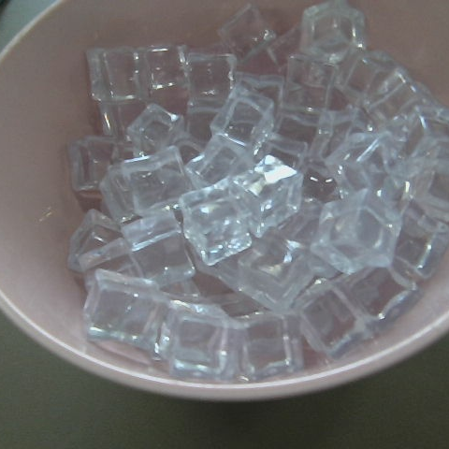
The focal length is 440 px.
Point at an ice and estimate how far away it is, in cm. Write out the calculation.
Position in the image: (155, 238)
Opposite edges: (146, 217), (173, 282)
Span in the image = √((173 − 146)² + (282 − 217)²) = 70 px
Physical span ≈ 2.9 cm
Distance = focal length × physical span ÷ span in the image = 440 × 2.9 ÷ 70 = 18.2 cm
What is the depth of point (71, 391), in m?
0.203
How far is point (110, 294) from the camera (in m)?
0.150
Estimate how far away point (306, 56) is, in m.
0.204
